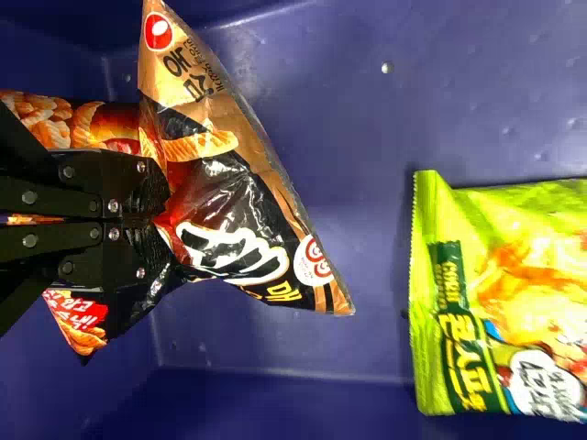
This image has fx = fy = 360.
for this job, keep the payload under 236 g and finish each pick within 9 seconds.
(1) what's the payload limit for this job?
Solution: under 236 g
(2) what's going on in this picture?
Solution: a black gripper is pinching a black-and-orange snack bag inside a blue bin, with a lime-green snack bag lying on the right.
(3) How far from the camera would you say point (174, 317) is (centimetres)?
Solution: around 26.5 cm
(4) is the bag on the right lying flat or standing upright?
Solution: lying flat
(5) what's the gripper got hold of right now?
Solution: a black-and-orange snack bag
